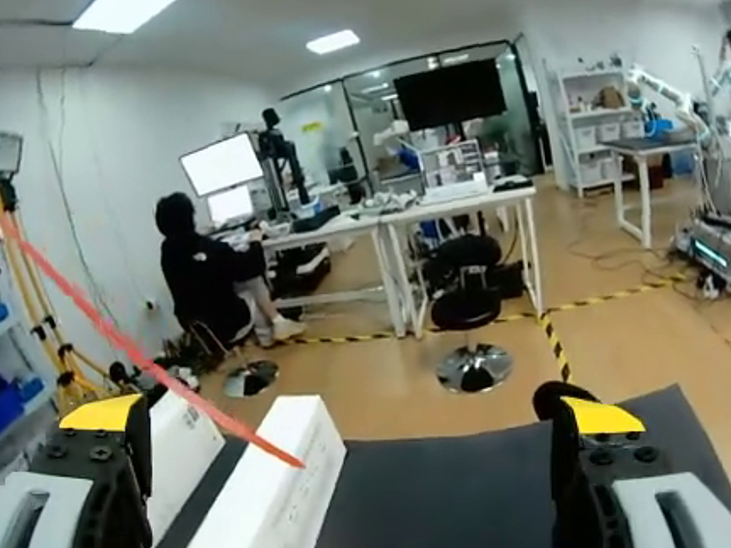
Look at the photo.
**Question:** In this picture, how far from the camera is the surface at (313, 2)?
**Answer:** 2.612 m

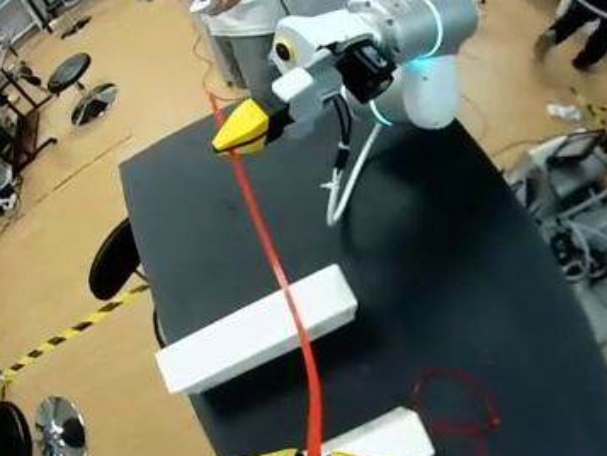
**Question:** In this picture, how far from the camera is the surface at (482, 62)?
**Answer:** 1.879 m

